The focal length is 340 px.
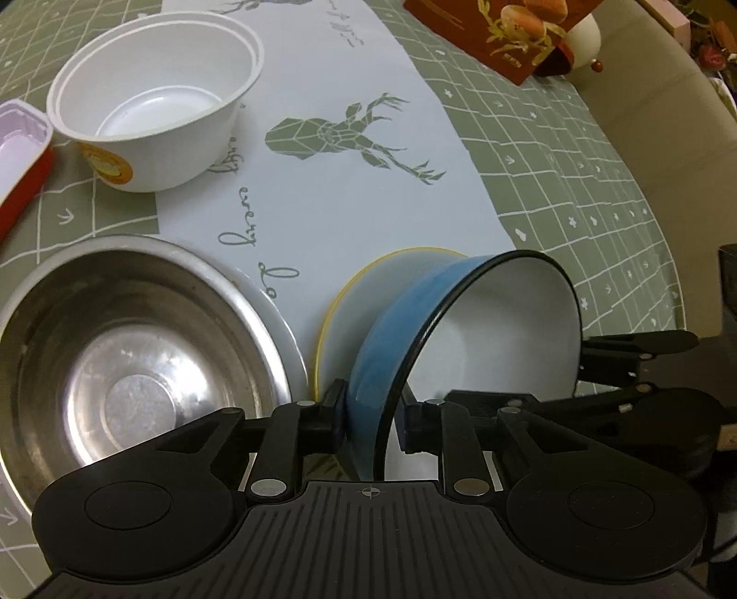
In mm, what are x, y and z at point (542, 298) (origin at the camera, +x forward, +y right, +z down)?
(164, 90, -3)

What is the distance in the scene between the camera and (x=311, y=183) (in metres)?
0.251

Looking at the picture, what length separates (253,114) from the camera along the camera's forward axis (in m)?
0.249

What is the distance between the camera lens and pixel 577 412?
12.0 cm

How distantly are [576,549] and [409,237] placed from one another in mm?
250

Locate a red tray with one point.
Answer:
(19,152)

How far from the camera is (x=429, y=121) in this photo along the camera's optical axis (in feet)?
1.076

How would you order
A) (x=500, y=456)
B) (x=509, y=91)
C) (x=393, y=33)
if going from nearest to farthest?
(x=500, y=456) < (x=393, y=33) < (x=509, y=91)

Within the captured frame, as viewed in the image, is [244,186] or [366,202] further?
[366,202]

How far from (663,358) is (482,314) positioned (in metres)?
0.114

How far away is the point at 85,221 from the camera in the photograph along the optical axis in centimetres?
17.5

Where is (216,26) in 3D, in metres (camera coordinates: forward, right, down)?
(0.173, -0.113, -0.206)

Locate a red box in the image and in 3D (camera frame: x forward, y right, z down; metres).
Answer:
(502, 32), at (0.398, 0.215, -0.440)

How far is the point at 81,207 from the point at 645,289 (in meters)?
0.723

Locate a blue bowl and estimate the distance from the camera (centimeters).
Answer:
[497,332], 18.6 centimeters

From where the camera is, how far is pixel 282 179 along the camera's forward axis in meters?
0.242

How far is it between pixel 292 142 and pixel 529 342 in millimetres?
230

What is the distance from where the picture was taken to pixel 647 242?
1.649ft

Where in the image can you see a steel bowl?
(115, 359)

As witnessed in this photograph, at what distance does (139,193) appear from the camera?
196 mm

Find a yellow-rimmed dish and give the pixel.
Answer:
[369,284]

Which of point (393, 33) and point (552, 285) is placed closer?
point (552, 285)

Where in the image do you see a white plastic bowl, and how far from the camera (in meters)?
[152, 106], 0.211 meters
